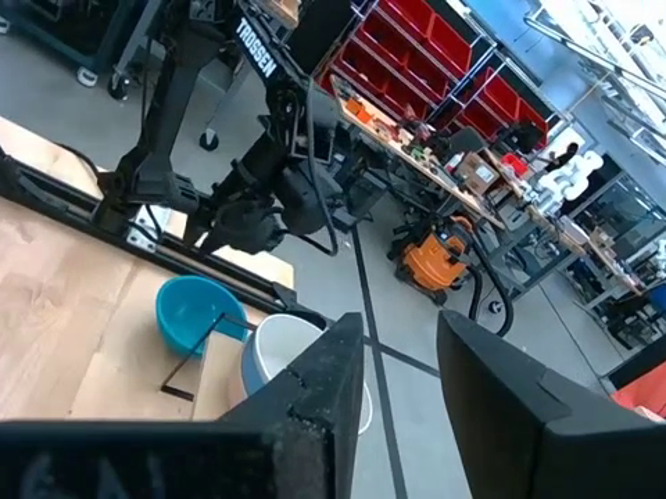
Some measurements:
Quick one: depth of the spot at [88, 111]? Estimated at 2.528 m.
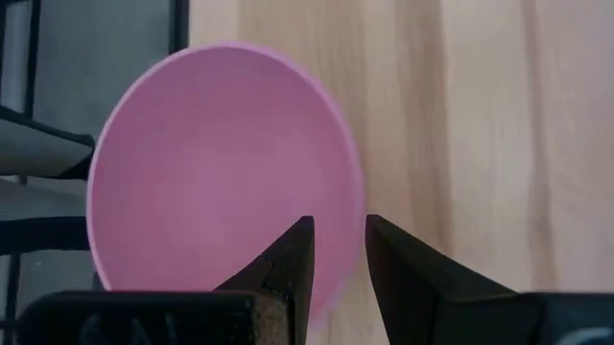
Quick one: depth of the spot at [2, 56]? Estimated at 1.201 m.
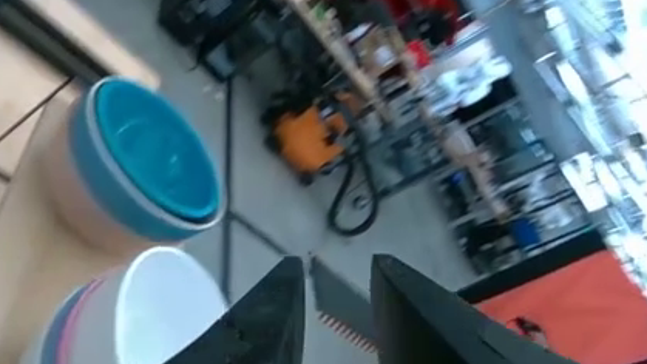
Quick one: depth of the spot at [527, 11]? Estimated at 5.204 m.
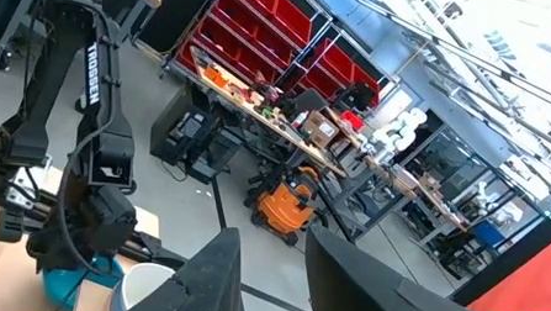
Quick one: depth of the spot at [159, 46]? Estimated at 4.603 m.
